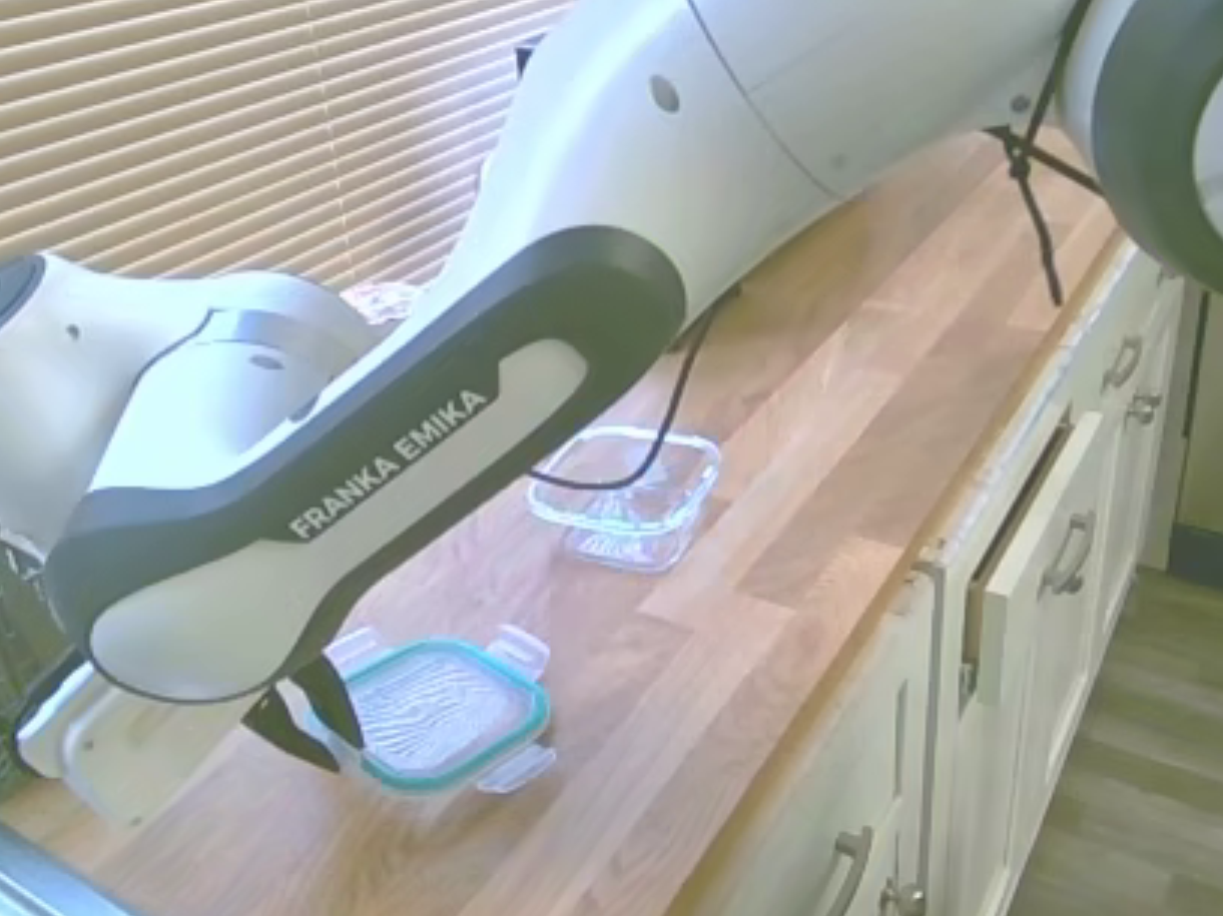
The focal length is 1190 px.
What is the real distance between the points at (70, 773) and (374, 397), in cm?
30.2
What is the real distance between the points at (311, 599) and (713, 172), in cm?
19.9
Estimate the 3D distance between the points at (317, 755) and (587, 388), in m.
0.402
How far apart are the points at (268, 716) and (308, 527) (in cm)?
29.6
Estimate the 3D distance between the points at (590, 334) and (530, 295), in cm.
2.2
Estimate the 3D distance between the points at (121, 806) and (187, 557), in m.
0.249
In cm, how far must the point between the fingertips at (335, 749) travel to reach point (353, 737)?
1.6
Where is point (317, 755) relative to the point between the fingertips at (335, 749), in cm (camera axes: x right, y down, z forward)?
-0.3, -0.5, -2.6
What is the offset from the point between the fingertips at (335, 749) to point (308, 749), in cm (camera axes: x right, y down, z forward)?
-0.6, -1.1, -3.3
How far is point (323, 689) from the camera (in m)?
0.656
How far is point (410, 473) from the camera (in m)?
0.379
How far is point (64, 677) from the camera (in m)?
0.533
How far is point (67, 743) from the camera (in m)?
0.529
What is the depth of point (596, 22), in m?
0.371
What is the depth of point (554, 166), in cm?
36.1
